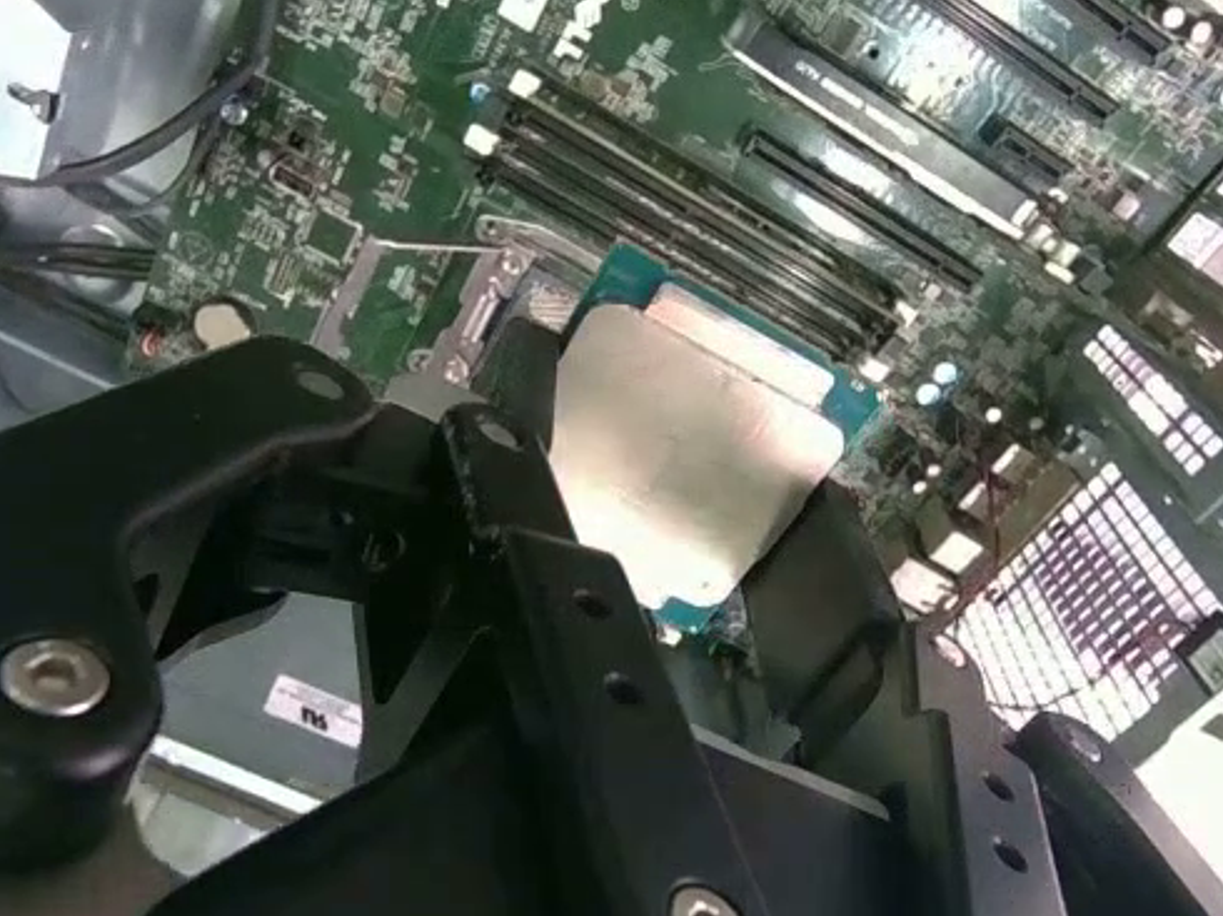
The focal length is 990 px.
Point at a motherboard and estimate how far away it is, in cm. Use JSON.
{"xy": [899, 128], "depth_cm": 24.4}
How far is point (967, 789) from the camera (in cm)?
9.0
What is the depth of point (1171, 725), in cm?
23.9
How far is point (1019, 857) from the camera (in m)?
0.086
